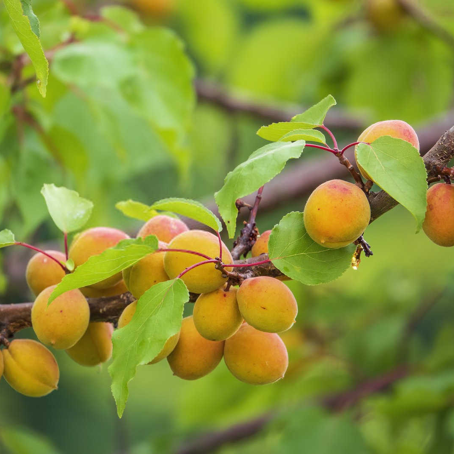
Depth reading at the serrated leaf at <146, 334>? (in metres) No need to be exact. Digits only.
0.63

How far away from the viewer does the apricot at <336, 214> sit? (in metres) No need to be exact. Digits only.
0.61

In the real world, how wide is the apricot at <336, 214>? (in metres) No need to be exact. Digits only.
0.04

